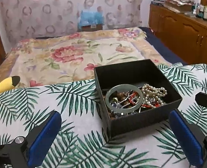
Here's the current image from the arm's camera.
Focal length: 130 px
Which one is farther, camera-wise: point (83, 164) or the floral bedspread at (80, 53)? the floral bedspread at (80, 53)
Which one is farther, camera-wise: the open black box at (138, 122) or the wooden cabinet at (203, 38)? the wooden cabinet
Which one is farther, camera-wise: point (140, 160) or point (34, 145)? point (140, 160)
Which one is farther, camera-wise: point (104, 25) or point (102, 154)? point (104, 25)
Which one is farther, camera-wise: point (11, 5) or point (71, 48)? point (11, 5)
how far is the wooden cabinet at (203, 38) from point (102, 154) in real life 1451 millimetres
